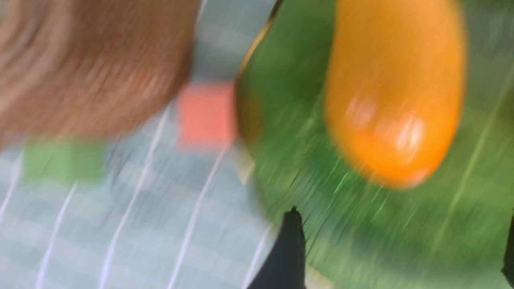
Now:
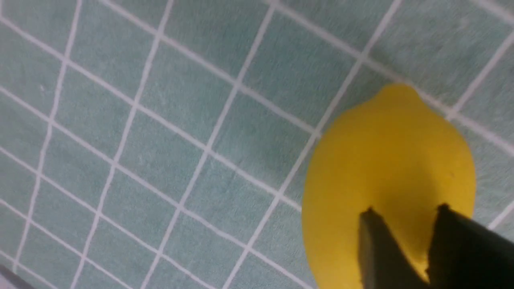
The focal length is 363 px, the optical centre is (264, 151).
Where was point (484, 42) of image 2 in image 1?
out of view
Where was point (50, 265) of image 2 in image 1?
out of view
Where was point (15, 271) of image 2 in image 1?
out of view
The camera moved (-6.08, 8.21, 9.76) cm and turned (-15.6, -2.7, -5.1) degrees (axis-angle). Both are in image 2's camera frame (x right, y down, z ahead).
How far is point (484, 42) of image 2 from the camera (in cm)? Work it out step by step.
Same point in image 1: out of view, so can't triangulate
Depth by eye ~ 15.4 cm
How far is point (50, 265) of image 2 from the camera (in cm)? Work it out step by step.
Same point in image 1: out of view, so can't triangulate
Depth by eye ~ 26.8 cm
